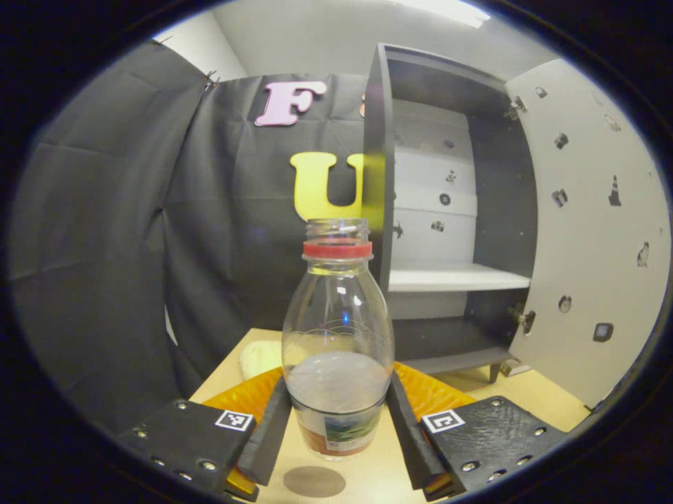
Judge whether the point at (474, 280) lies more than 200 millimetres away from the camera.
yes
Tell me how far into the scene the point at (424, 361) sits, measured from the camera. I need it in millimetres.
410
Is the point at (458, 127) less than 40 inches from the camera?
yes
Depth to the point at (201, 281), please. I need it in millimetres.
745
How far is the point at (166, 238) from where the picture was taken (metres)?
0.700
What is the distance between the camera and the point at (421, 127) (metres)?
0.615
